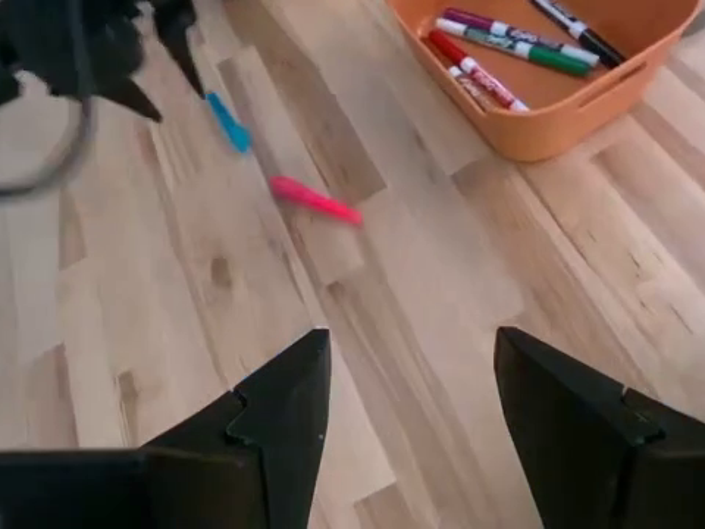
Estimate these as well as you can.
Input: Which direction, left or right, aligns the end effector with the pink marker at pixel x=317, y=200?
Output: Left
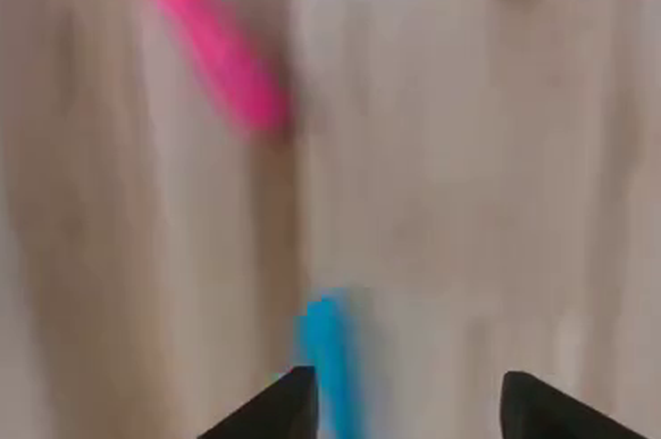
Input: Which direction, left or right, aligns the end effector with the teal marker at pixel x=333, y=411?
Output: Left
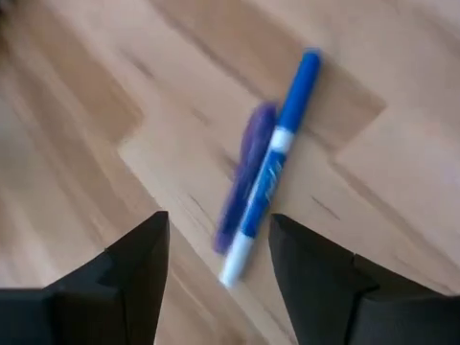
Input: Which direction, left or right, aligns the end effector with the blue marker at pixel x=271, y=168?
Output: Right
